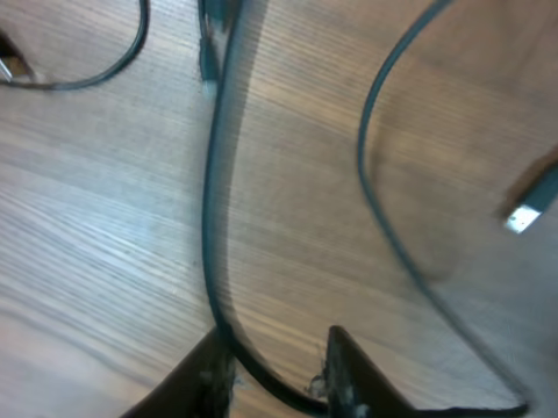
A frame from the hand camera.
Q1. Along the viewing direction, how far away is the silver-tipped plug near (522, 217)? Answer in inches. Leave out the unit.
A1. 8.2

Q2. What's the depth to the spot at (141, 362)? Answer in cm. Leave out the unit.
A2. 29.5

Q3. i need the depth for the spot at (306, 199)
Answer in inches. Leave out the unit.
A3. 8.9

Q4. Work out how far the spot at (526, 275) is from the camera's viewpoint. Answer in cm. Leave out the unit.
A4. 22.0

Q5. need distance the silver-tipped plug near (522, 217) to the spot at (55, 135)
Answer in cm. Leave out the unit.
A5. 28.5

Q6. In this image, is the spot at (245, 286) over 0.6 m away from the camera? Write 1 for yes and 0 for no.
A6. 0

